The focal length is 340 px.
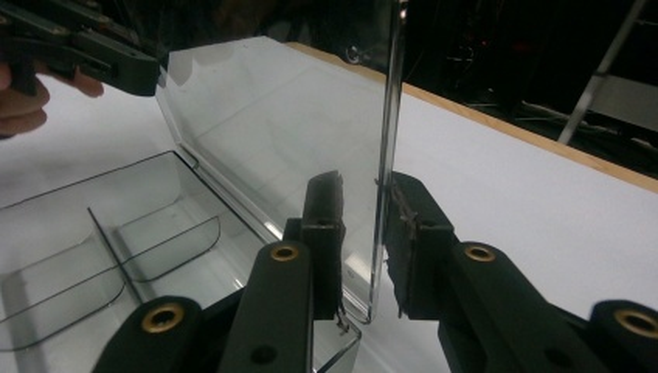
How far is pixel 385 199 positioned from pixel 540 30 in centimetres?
201.9

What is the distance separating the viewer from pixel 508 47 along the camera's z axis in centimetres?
171.0

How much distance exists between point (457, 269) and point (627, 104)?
1.753 m

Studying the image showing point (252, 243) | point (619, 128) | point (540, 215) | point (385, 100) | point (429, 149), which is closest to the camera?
point (385, 100)

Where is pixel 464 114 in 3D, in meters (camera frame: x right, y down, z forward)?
(0.177, -0.094, 0.434)

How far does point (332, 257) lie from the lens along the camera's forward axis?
0.079 meters

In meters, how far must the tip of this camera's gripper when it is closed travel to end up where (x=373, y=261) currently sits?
0.017

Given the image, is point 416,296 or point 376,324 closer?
point 416,296

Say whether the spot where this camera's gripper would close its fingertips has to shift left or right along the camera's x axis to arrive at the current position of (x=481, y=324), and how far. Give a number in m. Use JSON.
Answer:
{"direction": "right", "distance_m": 0.017}

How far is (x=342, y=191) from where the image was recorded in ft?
0.323

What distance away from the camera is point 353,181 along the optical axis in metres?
0.094

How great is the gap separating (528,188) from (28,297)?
1.207 feet

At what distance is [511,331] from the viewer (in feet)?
0.170

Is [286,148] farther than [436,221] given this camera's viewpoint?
Yes

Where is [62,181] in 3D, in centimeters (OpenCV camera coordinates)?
(-21.9, -0.5, 27.6)

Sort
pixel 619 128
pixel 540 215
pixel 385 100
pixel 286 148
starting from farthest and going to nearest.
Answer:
pixel 619 128
pixel 540 215
pixel 286 148
pixel 385 100

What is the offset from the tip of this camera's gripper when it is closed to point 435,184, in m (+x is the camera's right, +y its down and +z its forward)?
(0.085, -0.011, 0.183)

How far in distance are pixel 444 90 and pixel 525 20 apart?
50.8cm

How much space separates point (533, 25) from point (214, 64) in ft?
6.600

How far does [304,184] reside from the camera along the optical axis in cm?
13.4

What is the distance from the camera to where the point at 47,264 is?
0.678 feet

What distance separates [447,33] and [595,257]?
1.493 m

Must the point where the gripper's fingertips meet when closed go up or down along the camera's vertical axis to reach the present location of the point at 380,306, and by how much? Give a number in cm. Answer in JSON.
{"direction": "down", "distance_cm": 6.2}

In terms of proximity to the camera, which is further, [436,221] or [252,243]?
[252,243]

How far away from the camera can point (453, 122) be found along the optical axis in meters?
0.393

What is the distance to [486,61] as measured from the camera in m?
1.818

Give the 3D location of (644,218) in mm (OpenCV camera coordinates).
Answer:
(258, 25, 272)
